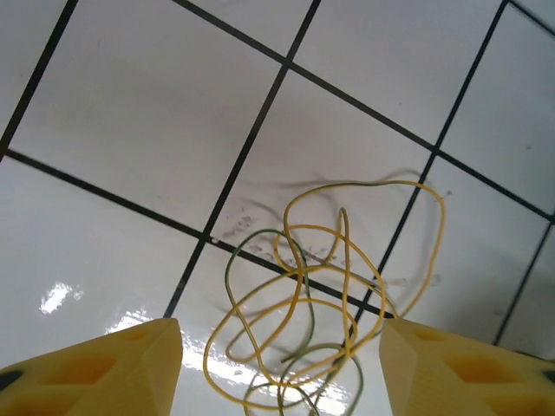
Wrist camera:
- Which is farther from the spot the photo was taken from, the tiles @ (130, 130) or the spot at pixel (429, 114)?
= spot at pixel (429, 114)
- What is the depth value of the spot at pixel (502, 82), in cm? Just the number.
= 20.5
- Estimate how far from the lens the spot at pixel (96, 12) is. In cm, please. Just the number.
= 15.7
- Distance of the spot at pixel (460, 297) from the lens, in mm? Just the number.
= 212
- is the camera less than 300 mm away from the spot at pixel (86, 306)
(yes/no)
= yes
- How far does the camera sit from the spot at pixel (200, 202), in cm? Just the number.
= 17.5
